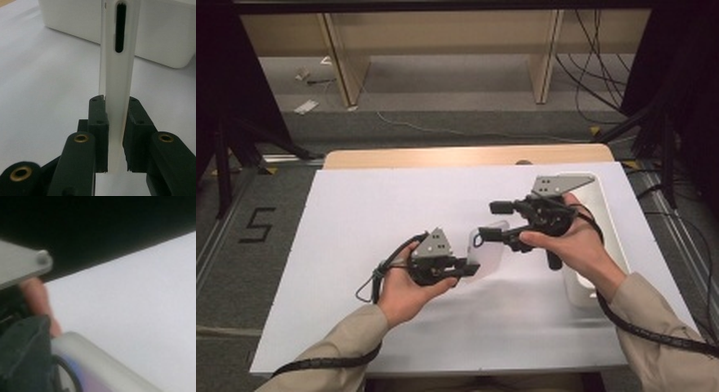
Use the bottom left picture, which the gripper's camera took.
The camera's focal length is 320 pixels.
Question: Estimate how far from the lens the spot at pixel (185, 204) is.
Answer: about 1.053 metres

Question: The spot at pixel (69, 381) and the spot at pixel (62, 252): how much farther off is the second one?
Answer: about 0.789 metres

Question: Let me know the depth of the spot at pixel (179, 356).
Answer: about 0.332 metres

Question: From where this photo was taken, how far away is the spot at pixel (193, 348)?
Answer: about 0.337 metres

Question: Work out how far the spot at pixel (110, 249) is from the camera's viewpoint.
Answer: about 0.971 metres

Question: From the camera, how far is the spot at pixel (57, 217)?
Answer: about 0.850 metres

